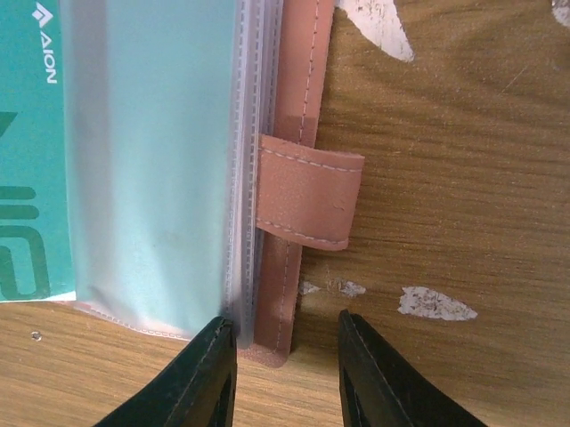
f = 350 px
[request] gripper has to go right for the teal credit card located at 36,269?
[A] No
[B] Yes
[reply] A
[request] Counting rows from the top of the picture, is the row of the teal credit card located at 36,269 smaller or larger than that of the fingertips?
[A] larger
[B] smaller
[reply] B
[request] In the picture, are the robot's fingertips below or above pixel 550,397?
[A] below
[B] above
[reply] B
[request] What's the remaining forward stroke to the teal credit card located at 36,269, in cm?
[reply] 1.2 cm
